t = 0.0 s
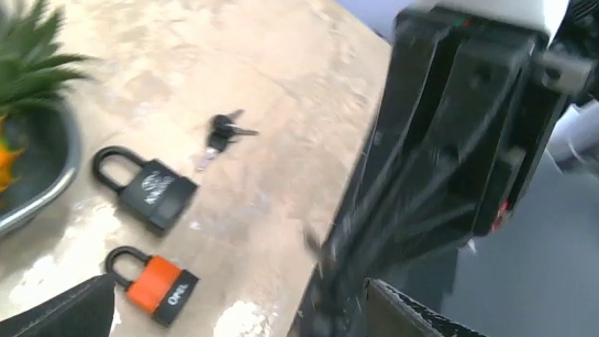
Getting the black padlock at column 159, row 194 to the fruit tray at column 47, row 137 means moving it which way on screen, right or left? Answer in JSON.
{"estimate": "left"}
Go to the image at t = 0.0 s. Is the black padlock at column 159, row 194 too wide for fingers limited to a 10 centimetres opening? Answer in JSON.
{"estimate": false}
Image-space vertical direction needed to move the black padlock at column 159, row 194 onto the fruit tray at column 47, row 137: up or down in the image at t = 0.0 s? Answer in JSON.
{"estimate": "up"}
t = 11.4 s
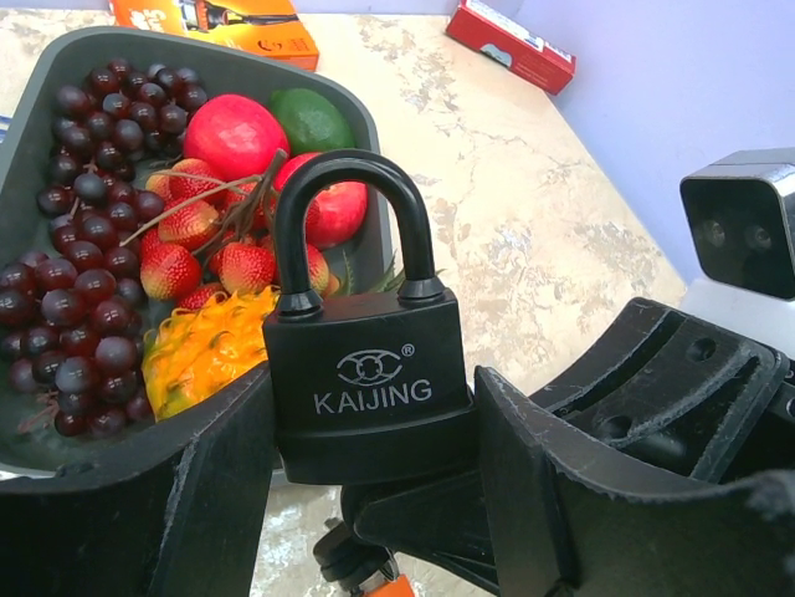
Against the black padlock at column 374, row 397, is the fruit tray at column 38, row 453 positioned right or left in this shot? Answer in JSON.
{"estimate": "left"}
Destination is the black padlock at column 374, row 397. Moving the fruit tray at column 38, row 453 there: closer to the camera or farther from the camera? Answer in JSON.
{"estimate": "closer"}
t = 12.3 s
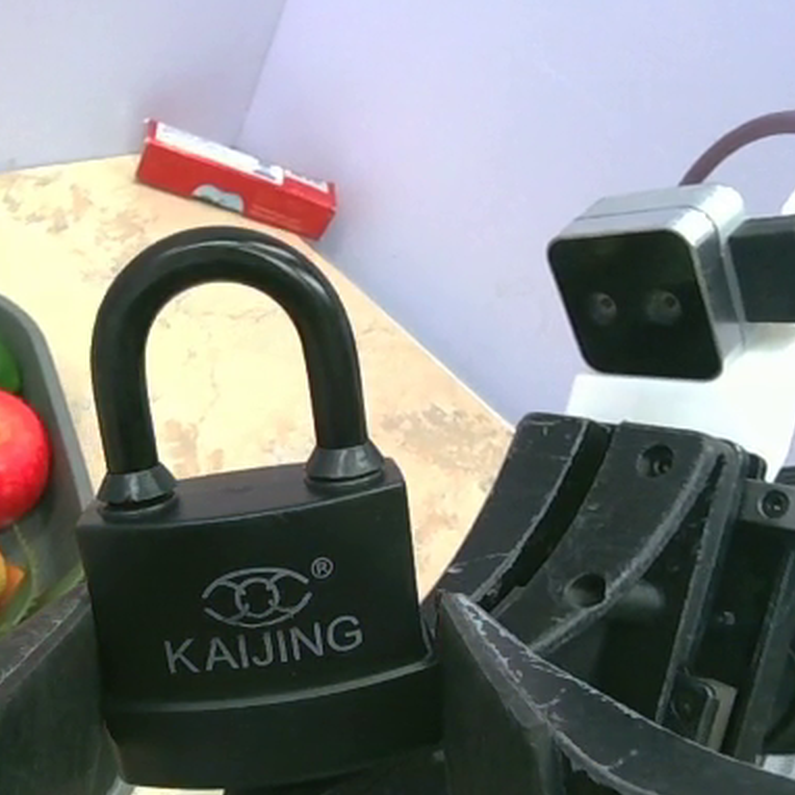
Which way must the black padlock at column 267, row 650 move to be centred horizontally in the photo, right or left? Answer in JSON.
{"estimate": "right"}
